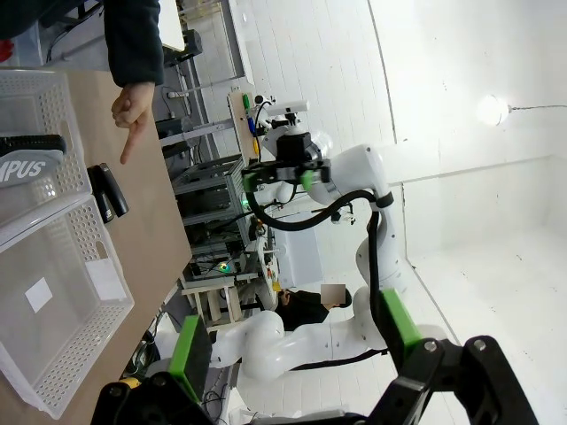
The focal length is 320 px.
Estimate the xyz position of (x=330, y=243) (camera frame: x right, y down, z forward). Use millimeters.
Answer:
(582, 349, 4105)

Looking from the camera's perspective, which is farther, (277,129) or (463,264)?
(463,264)

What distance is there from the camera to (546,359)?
201.7 centimetres

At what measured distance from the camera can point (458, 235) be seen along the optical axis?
13.555 feet

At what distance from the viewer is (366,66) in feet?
10.976

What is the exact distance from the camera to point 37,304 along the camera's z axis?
364 mm

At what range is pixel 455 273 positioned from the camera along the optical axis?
12.144ft

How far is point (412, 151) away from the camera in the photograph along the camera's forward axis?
3730 millimetres

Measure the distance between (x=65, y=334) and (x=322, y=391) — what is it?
2.810 metres

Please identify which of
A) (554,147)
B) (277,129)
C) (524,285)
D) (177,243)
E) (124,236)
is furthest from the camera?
(554,147)

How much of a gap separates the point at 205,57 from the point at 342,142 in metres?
1.911

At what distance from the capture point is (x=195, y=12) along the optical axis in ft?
9.562

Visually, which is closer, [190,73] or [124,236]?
[124,236]

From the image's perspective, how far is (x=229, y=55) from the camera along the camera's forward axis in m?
3.294

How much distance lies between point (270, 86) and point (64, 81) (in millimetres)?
3376

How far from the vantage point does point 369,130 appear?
366.6cm

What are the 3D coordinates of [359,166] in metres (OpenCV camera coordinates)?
(0.156, -0.106, 0.657)

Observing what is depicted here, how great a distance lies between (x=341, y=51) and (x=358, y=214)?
79.42 inches

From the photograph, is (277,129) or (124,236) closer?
(277,129)

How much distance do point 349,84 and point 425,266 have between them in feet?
8.421

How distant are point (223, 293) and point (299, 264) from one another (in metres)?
0.912

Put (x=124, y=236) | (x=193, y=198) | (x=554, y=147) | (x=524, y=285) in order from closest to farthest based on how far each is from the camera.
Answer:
(x=124, y=236) < (x=193, y=198) < (x=524, y=285) < (x=554, y=147)

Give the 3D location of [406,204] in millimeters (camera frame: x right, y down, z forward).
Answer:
(1595, -166, 4028)
